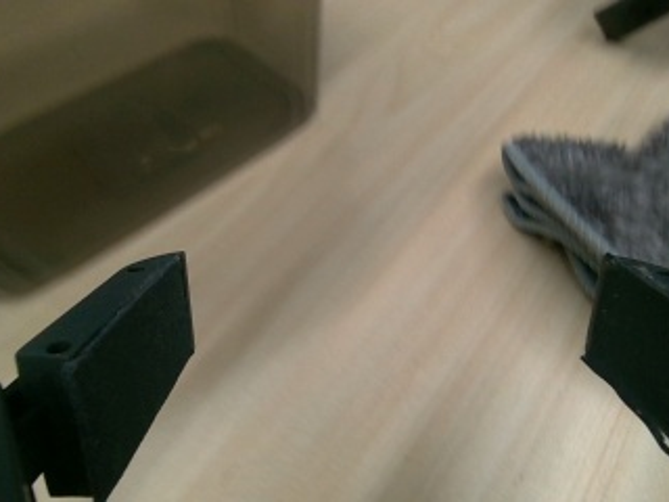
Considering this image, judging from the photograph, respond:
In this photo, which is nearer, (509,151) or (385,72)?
(509,151)

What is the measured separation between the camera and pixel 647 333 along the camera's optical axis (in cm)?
7.8

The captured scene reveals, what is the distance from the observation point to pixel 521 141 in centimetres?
21.2

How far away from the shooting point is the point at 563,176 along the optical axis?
0.192m

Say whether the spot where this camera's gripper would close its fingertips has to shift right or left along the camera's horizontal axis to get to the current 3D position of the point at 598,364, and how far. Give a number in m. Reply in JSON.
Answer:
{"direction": "right", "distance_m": 0.041}

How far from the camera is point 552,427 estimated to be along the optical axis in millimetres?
165

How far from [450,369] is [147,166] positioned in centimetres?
17.9

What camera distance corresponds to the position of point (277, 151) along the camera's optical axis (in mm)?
249

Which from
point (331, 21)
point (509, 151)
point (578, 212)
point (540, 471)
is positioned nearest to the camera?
point (540, 471)

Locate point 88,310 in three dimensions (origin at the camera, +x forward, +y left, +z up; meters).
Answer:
(0.075, 0.040, -0.010)

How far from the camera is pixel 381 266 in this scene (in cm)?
20.6

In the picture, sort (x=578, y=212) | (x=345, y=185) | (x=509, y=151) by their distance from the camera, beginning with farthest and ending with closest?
(x=345, y=185)
(x=509, y=151)
(x=578, y=212)

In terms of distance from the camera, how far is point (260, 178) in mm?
238

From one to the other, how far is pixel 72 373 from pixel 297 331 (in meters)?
0.131

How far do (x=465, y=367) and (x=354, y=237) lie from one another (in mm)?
77

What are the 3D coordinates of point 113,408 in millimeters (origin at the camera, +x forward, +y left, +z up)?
(71, 34, -24)

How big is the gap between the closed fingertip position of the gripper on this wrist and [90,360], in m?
0.068

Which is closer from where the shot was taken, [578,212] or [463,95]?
[578,212]

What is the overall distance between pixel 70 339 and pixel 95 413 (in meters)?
0.011

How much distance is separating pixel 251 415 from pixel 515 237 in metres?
0.141

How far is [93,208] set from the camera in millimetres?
226

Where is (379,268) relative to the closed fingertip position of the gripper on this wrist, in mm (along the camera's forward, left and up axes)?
(93, -7, -1)

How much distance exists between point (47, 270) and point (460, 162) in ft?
0.686

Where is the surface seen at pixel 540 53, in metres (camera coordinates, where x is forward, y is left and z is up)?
(0.292, -0.135, 0.130)

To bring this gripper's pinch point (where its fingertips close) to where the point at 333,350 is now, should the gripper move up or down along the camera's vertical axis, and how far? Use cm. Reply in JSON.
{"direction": "down", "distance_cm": 3.3}

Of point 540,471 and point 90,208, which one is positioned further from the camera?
point 90,208

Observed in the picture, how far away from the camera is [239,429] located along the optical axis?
0.170 m
